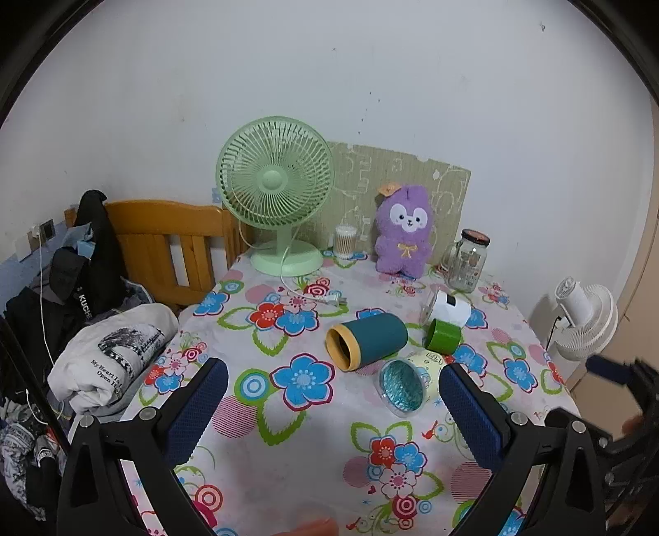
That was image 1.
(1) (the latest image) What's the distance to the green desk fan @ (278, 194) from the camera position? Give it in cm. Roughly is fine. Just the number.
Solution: 41
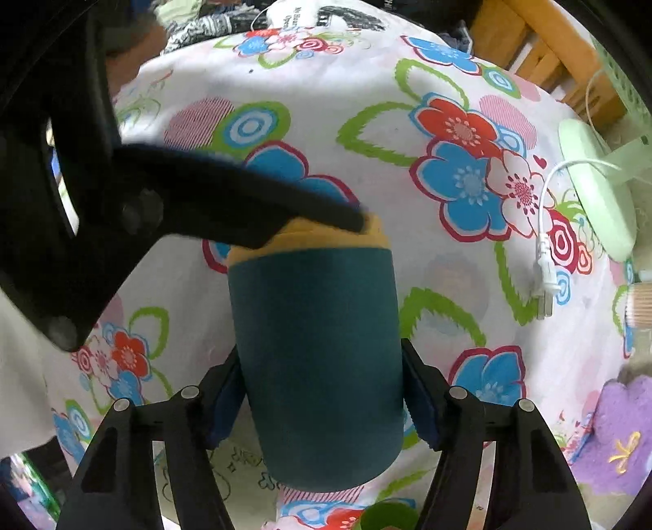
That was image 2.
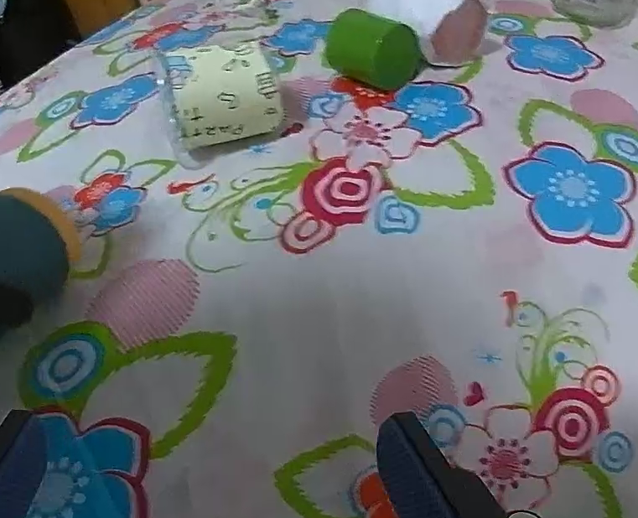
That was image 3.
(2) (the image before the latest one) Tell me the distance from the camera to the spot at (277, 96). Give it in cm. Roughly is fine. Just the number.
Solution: 15
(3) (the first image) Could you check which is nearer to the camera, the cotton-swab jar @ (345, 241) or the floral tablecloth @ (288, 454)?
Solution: floral tablecloth
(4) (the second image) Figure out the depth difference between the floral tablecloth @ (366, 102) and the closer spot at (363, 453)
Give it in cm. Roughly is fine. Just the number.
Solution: 7
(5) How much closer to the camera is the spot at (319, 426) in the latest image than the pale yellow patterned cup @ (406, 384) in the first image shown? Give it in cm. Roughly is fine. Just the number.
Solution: 11
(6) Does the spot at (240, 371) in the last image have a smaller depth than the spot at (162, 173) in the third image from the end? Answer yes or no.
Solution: Yes
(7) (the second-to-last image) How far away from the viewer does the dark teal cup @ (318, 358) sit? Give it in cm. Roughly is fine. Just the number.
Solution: 8
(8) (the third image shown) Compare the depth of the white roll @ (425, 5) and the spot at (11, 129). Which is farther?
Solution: spot at (11, 129)
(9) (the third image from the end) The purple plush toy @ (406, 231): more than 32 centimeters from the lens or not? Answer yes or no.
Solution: Yes
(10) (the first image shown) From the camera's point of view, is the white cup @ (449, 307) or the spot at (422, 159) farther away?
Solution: spot at (422, 159)
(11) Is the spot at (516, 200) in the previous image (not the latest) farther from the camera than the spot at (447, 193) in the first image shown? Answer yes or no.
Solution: No
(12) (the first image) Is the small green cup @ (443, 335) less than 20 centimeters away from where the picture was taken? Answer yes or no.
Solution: No
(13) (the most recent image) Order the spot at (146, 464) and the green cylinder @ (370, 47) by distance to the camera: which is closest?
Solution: spot at (146, 464)
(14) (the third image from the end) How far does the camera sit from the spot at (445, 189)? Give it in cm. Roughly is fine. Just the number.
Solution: 57
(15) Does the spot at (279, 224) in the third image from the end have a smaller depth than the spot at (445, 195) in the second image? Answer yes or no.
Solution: No
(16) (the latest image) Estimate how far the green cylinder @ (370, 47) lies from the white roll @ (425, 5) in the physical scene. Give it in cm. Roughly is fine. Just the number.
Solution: 6
